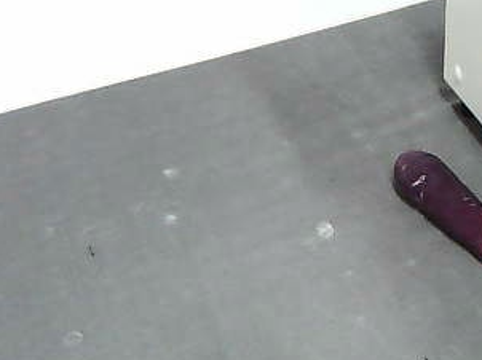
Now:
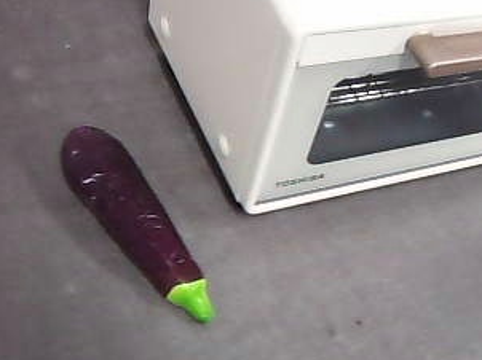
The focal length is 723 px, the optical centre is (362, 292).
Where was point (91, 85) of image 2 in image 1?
[406, 132]
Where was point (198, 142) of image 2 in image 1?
out of view
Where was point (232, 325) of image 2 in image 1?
out of view
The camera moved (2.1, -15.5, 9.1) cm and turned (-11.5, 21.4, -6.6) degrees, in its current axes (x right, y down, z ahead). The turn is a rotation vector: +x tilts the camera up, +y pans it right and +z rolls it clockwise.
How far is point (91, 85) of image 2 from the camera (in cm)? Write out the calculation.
Match in image 1: (406, 132)
Lens distortion: small
With the camera's turn undone = (406, 132) rotated by (11.5, -21.4, 6.6) degrees = (151, -52)
Parallax in y = -52 - 85 = -137 px
Pixels from centre = -52 - 292 = -344 px
Depth = (focal length · move down - pixels from centre · move ahead) / parallax = (723 · (-15.5) - (-344) · 9.1) / (-137) = (-11206.5 - (-3130.4)) / (-137) = -8076.1 / (-137) = 58.9 cm
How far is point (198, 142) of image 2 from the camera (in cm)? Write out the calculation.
Match in image 1: out of view, so can't triangulate
Depth by eye ≈ 59.0 cm
